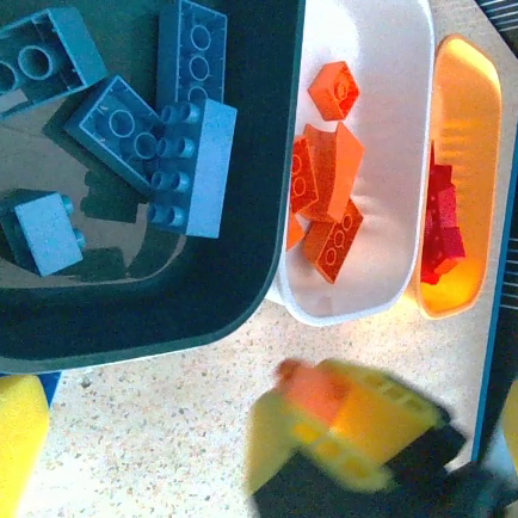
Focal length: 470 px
the teal tub located at (x=124, y=327) side relative to gripper (left/right): left
Euclidean distance to the white tub located at (x=387, y=65) from fingertips: 34 cm
the orange brick located at (x=321, y=393) horizontal side vs hand: right
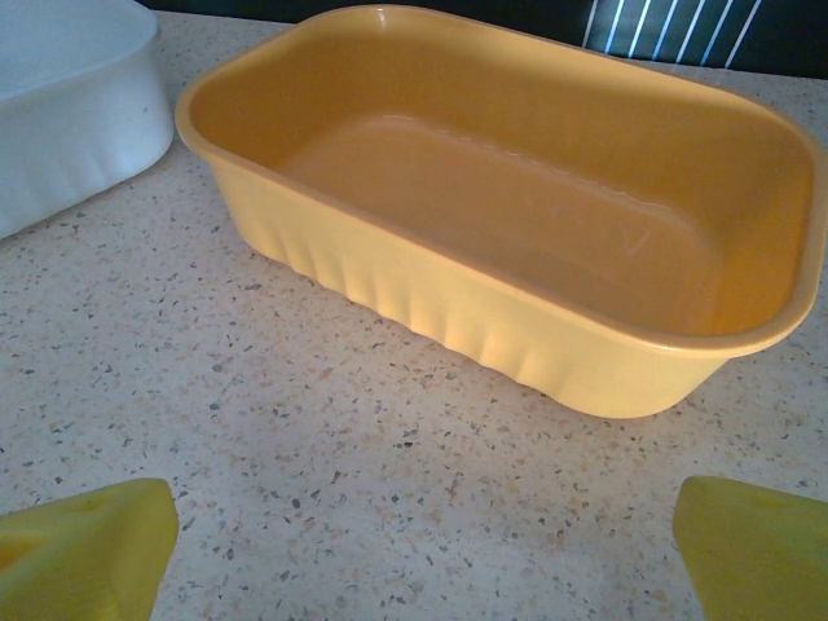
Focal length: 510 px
the yellow-orange tub located at (x=518, y=208) side relative to gripper (left/right): right
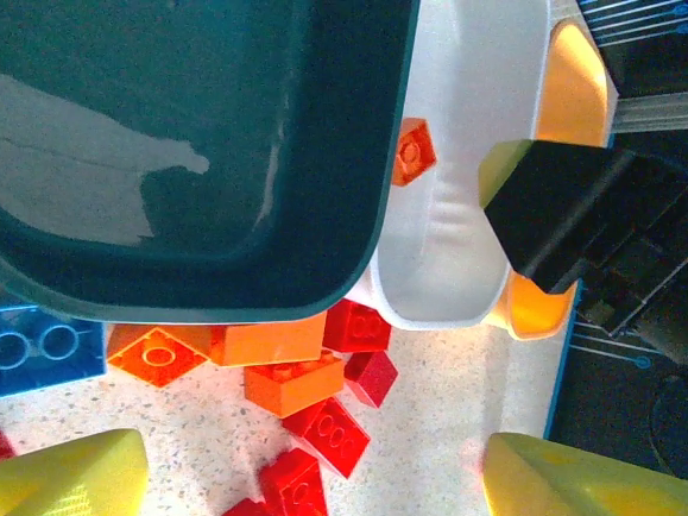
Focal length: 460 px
the blue brick located at (x=5, y=351) side relative to gripper (left/right): left
